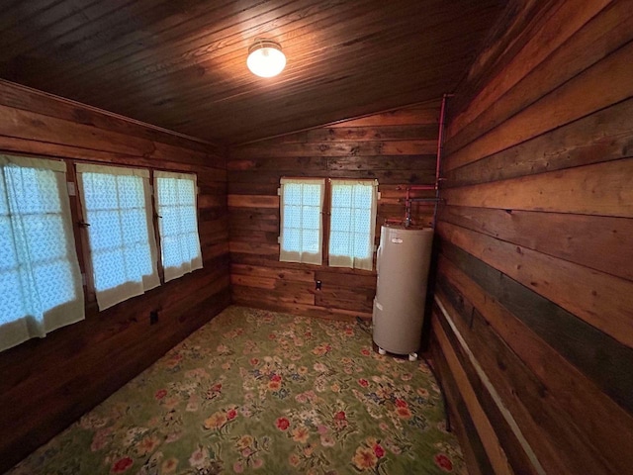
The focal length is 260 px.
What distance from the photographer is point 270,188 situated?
328 cm

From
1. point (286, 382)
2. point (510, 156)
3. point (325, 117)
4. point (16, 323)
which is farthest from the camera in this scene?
point (325, 117)

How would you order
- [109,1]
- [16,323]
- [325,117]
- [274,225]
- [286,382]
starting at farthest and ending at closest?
[274,225] > [325,117] > [286,382] > [16,323] > [109,1]

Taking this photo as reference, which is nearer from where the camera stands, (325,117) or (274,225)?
(325,117)

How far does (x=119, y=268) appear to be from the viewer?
6.75 ft

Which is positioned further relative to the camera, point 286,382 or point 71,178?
point 286,382

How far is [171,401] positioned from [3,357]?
3.32 feet

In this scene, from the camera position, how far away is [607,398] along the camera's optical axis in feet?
2.14

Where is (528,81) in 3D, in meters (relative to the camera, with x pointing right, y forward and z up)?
(0.90, 1.12, 0.66)

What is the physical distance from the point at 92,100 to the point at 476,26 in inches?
95.6

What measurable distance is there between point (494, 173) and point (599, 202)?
760 millimetres

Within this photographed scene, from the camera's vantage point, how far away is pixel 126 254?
2.11 meters

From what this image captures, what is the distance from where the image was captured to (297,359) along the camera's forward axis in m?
2.54

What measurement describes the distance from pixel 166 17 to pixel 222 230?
247 cm

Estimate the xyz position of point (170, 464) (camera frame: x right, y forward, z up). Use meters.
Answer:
(-0.85, 1.53, -1.32)

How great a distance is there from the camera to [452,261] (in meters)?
2.05

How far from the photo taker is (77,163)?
1.76m

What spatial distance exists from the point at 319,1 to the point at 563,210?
128 centimetres

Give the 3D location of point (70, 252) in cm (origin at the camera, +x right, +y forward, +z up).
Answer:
(-160, 172, -10)

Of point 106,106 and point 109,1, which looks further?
point 106,106

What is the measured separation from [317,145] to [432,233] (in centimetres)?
160

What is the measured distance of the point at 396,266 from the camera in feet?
7.93

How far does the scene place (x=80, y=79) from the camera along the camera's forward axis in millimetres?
1486
